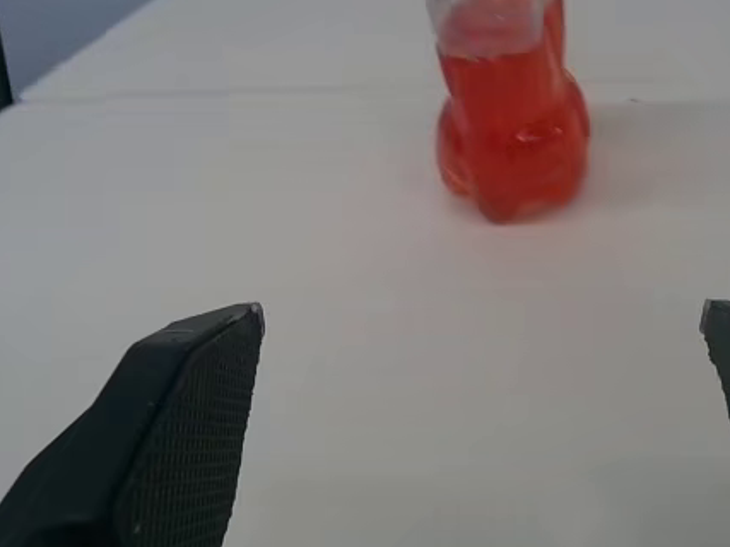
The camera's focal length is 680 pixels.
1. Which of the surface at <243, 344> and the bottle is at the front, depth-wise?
surface at <243, 344>
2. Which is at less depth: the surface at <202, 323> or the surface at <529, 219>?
surface at <202, 323>
